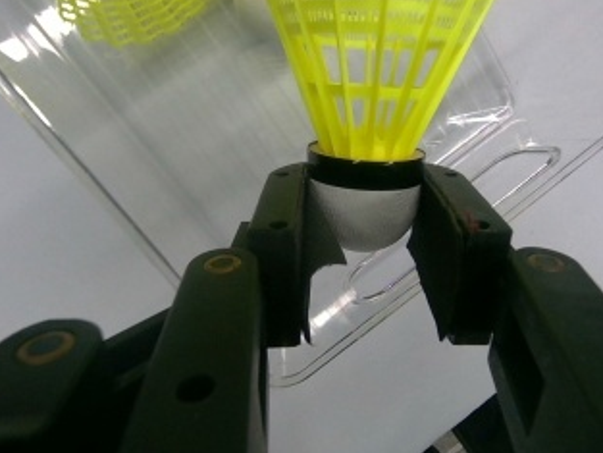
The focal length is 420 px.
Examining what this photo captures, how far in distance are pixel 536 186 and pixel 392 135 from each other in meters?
0.149

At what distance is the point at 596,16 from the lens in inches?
7.56

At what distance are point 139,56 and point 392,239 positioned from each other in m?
0.131

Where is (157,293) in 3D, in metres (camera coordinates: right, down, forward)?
(-0.062, 0.029, 0.189)

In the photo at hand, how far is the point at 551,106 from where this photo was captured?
7.78 inches

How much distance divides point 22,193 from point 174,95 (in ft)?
0.234

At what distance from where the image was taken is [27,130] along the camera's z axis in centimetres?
17.2

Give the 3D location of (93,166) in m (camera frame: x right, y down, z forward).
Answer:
(-0.083, -0.024, 0.177)

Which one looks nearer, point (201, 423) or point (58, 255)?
point (201, 423)

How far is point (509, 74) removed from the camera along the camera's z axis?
0.192 meters

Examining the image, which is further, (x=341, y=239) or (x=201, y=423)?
(x=341, y=239)

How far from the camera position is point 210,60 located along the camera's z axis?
17.5cm

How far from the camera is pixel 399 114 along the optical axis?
90 mm

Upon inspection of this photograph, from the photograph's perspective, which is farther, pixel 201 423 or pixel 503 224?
pixel 503 224

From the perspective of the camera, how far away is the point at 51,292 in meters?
0.184

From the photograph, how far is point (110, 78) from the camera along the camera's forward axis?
17.2 cm

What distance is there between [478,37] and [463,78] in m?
0.020
